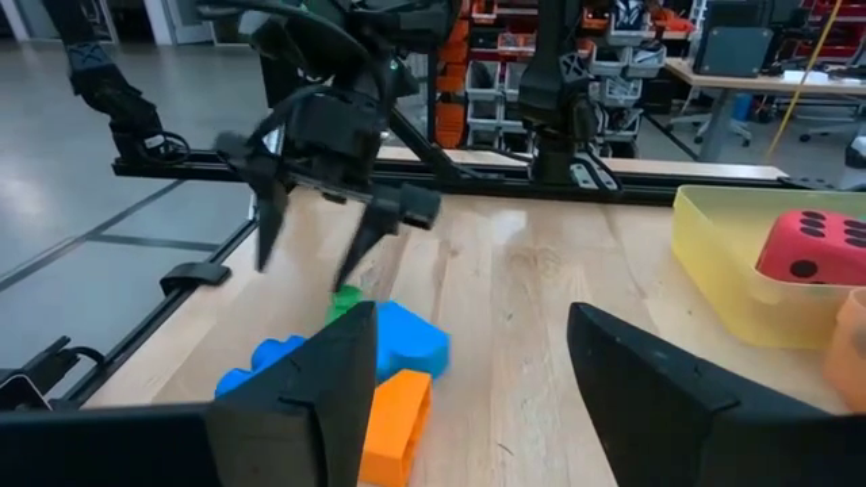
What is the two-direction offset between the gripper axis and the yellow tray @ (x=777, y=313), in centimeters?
The gripper should go 25.0 centimeters to the right and 10.9 centimeters down.

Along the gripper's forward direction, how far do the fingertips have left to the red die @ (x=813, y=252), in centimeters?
It's 22.4 centimeters.

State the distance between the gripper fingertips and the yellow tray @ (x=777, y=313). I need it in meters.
I'd put it at 0.337 meters.

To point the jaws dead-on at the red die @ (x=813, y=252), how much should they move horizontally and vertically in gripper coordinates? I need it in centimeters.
Aligning the claw with the red die @ (x=813, y=252) in the end effector's frame takes 28.6 centimeters to the right and 6.9 centimeters down.

